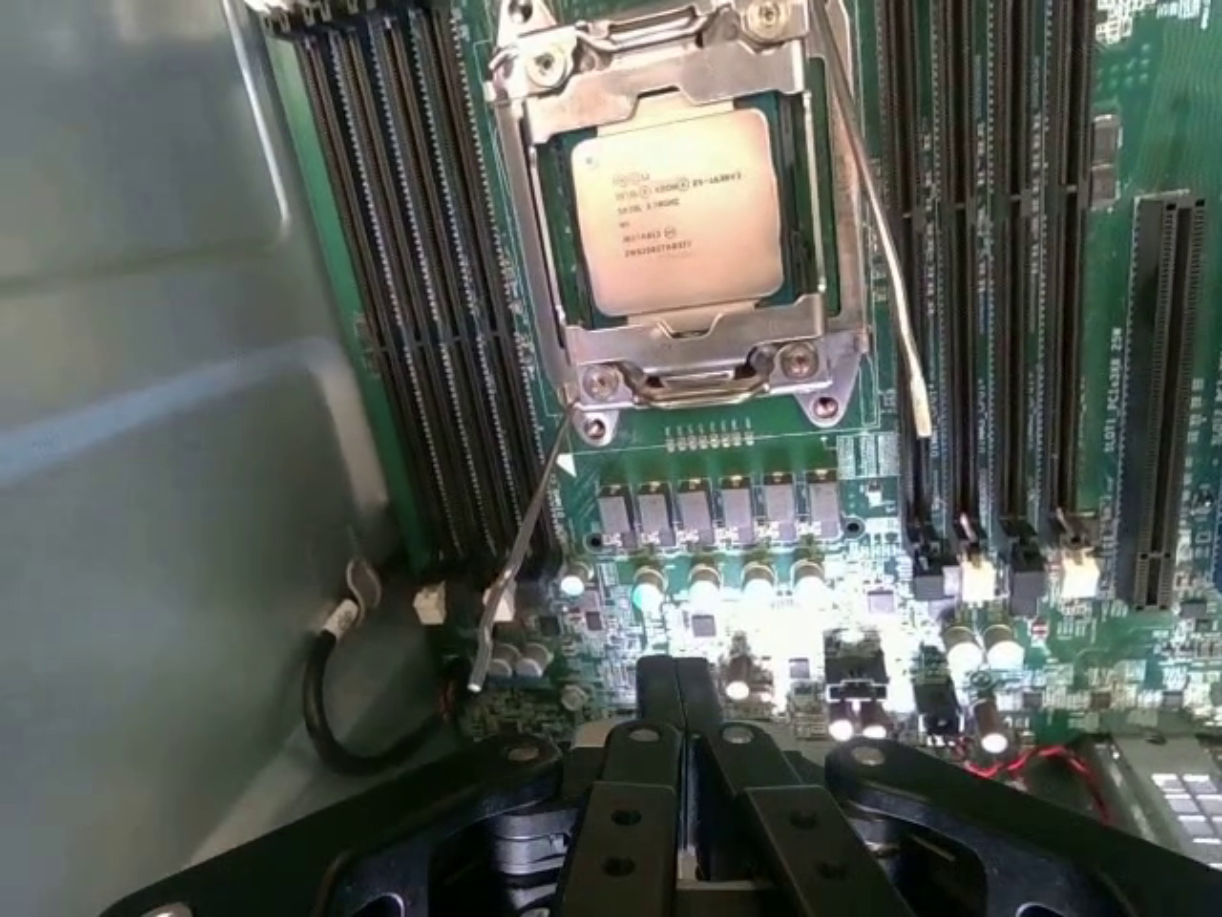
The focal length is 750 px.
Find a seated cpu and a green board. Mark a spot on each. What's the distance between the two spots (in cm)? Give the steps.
Seated cpu: at (674, 207), depth ≈ 15.9 cm
Green board: at (764, 478), depth ≈ 18.2 cm
Gap in the image plane ≈ 6.2 cm
Depth gap = 18.2 - 15.9 = 2.3 cm
Total distance = √(gap in the image plane² + depth gap²) = √(6.2² + 2.3²) = 6.6 cm
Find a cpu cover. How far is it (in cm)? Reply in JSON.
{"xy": [697, 331], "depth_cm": 16.9}
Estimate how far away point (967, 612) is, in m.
0.19
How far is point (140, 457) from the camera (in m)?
0.14
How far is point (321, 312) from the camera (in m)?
0.19
